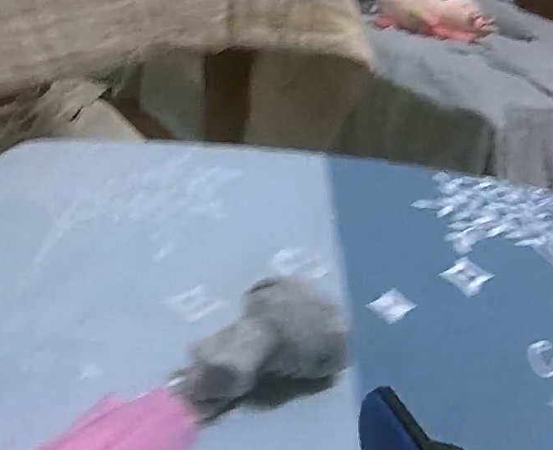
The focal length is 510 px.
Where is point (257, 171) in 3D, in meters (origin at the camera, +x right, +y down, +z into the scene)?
(-0.014, -0.040, 0.381)

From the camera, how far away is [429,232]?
0.33 meters

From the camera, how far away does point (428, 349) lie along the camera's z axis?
0.795 ft

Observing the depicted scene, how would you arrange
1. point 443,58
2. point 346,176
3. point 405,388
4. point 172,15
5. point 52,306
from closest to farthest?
point 405,388
point 52,306
point 346,176
point 172,15
point 443,58

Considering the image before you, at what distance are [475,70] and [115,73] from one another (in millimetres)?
1536

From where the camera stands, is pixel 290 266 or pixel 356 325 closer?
pixel 356 325

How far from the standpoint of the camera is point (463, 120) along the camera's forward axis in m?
0.82

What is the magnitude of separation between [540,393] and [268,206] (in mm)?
206

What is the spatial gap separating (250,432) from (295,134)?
54.2cm

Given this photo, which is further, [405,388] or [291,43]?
[291,43]

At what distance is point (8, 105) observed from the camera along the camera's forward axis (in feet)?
5.98

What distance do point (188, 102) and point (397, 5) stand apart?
2.356ft

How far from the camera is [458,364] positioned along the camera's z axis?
0.773 ft

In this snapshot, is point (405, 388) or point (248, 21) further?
point (248, 21)

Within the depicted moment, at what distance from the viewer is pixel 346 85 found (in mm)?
644

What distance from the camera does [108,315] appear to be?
9.41 inches

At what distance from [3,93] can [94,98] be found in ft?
5.15

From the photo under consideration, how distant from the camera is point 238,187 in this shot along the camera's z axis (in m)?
0.36

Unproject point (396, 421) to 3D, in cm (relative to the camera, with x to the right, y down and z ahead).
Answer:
(2.6, 3.8, 9.6)

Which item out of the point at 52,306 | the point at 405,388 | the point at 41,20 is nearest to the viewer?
the point at 405,388

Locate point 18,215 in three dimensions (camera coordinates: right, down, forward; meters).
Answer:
(-0.171, -0.008, 0.310)

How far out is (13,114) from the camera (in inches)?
68.55

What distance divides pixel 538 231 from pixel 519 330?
12.4 centimetres
